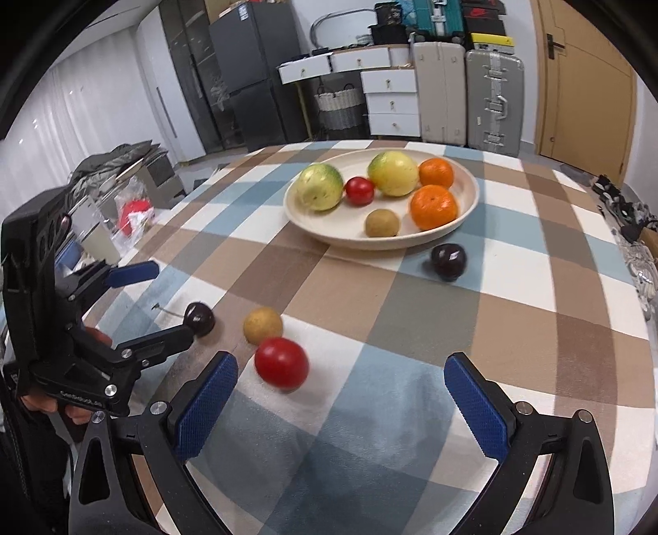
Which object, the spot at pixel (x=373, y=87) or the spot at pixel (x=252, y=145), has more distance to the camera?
The spot at pixel (x=252, y=145) lies farther out.

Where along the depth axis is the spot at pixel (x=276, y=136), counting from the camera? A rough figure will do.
Looks like 1.8 meters.

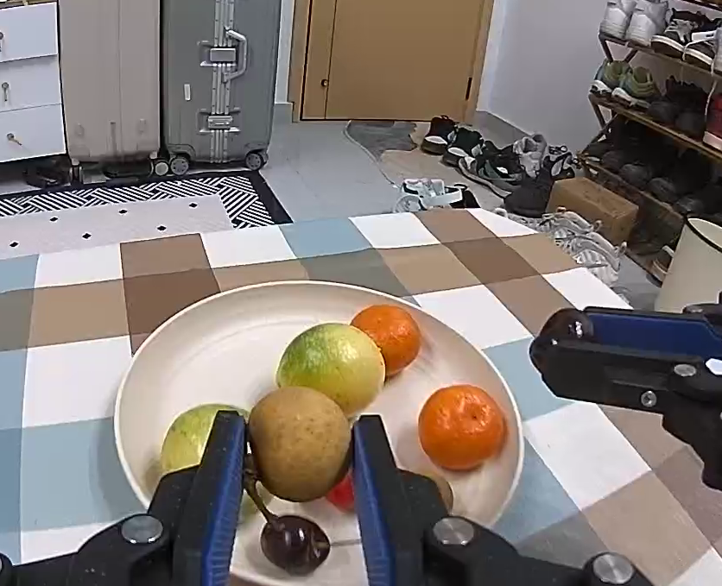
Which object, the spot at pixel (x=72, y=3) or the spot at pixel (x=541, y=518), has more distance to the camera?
The spot at pixel (x=72, y=3) lies farther out.

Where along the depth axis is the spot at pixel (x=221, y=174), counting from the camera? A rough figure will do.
Looks like 1.6 meters.

